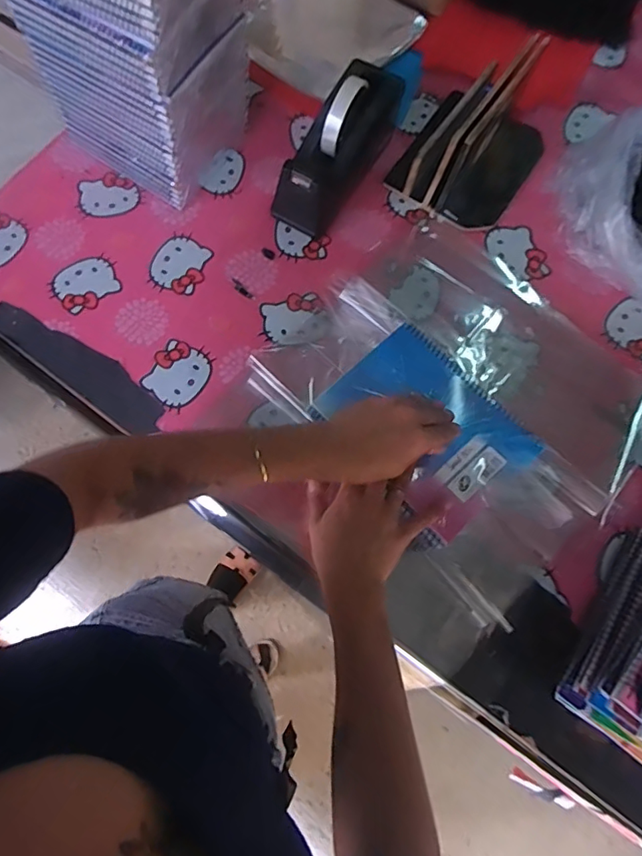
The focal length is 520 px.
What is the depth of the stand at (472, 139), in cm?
64.6
